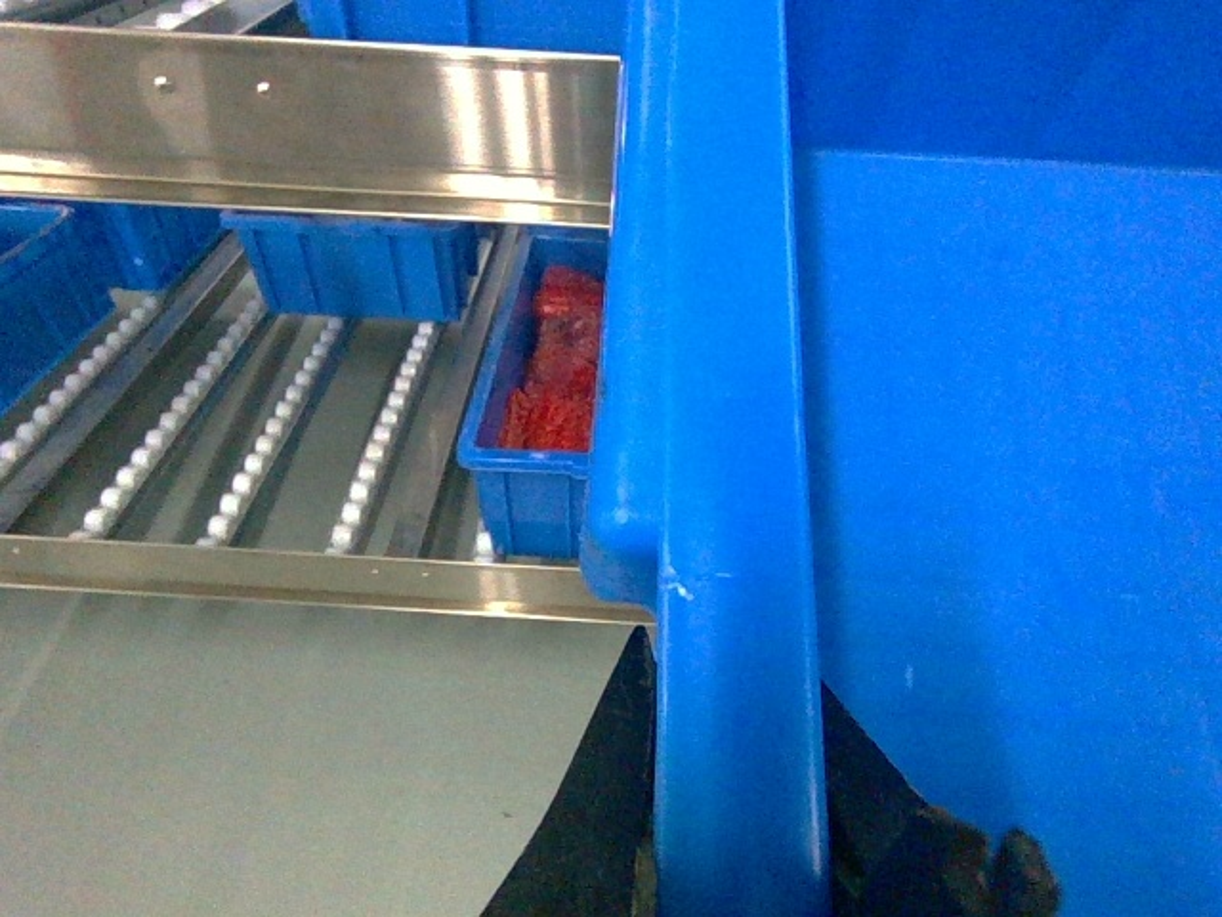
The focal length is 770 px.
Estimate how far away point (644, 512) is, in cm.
7.6
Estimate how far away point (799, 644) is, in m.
0.07
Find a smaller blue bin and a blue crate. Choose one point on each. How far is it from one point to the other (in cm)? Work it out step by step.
Smaller blue bin: at (319, 266), depth ≈ 109.6 cm
Blue crate: at (52, 300), depth ≈ 102.7 cm
Offset in the image plane ≈ 33.9 cm
Depth offset = 109.6 − 102.7 = 6.9 cm
Distance = √(offset in the image plane² + depth offset²) = √(33.9² + 6.9²) = 34.6 cm
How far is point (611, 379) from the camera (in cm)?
8.2
